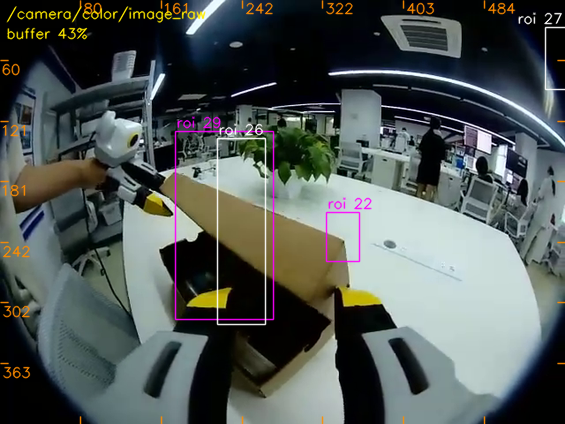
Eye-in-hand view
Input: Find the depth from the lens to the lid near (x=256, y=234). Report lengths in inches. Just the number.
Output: 5.0
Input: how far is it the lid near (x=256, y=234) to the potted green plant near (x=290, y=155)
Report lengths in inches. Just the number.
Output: 22.3
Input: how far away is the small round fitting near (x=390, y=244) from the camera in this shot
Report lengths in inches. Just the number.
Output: 18.2
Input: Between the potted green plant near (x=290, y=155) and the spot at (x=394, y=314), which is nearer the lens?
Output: spot at (x=394, y=314)
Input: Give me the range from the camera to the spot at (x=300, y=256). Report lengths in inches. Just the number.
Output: 4.1
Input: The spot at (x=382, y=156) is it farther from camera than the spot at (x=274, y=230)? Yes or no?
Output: Yes.
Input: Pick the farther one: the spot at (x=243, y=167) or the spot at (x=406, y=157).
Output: spot at (x=406, y=157)
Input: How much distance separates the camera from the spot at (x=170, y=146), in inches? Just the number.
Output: 90.7
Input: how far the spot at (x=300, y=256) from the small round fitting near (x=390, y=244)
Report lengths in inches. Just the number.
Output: 18.5
